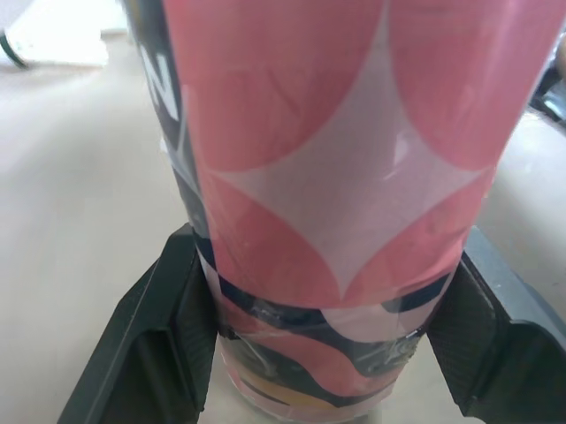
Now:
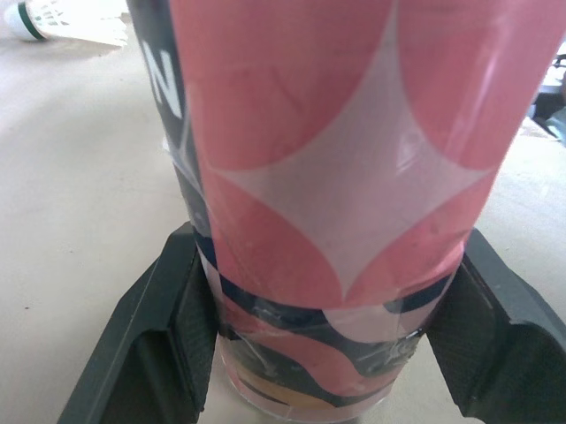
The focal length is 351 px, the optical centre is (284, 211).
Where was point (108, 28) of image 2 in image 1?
[89, 51]
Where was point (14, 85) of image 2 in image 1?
out of view
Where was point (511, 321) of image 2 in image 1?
on the gripper
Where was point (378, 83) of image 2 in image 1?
moved
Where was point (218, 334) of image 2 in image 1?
on the gripper
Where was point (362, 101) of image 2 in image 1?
moved
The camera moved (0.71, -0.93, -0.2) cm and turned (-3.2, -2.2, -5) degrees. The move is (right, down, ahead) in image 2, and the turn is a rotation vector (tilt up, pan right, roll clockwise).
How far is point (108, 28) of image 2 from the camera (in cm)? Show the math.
Same point in image 1: (89, 51)
Lens distortion: small
With the camera's turn undone = (89, 51) rotated by (3.2, 2.2, 5) degrees = (117, 14)
Shift in y = 14 - 28 = -14 px
Pixels from centre = 14 - 211 = -197 px
Depth = (focal length · move down - pixels from centre · move ahead) / shift = (351 · (-0.93) - (-197) · (-0.2)) / (-14) = (-326.43 - 39.4) / (-14) = -365.83 / (-14) = 26.1 cm
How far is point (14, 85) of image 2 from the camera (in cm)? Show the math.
Same point in image 1: out of view, so can't triangulate
Estimated depth ≈ 20.7 cm
